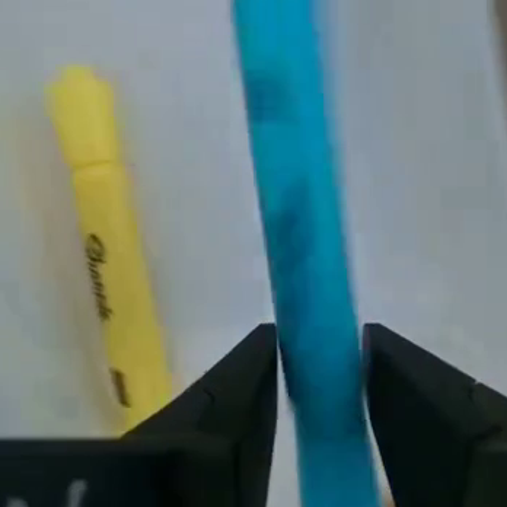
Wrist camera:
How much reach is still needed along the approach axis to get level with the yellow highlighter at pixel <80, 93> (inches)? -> Approx. 1.8 in.
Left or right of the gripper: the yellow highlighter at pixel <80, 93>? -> Left.
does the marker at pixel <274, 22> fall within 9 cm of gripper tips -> Yes.
